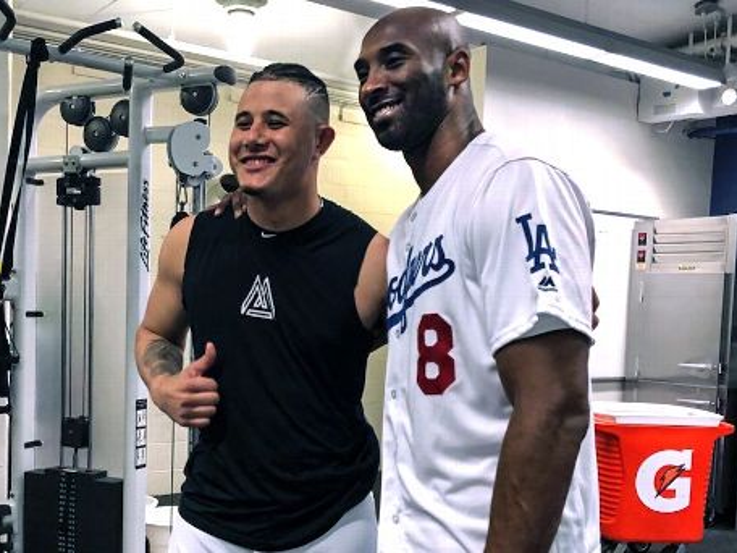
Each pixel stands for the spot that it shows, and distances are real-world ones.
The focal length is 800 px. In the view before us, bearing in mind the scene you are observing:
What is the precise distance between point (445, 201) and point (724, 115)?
611 centimetres

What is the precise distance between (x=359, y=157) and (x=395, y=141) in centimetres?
429

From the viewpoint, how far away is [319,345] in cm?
157

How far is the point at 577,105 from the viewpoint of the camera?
20.3 ft

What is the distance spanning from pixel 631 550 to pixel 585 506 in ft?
8.43

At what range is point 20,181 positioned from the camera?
3.21 metres

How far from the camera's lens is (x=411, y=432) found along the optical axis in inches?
46.0

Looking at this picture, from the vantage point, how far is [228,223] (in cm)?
172

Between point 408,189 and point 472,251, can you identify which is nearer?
point 472,251

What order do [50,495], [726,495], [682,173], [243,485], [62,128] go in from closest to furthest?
[243,485]
[50,495]
[62,128]
[726,495]
[682,173]

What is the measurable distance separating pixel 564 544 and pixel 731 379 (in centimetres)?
499

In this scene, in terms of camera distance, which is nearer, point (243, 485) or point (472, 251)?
point (472, 251)

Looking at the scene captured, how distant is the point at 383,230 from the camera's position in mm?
5604

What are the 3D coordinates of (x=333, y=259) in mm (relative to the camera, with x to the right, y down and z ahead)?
(-71, -35, 1629)

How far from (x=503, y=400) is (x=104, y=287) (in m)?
3.58

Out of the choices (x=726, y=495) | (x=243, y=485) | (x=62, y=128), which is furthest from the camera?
(x=726, y=495)

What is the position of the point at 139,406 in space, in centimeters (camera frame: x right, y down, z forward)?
(-79, 45, 277)

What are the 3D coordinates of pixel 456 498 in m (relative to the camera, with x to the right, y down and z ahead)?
(0.12, 0.30, 1.10)

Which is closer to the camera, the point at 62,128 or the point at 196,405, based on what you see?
the point at 196,405

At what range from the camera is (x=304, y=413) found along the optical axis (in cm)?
155

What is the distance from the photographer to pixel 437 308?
110cm

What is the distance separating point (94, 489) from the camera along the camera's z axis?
310 centimetres

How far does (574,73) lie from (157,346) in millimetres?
5152
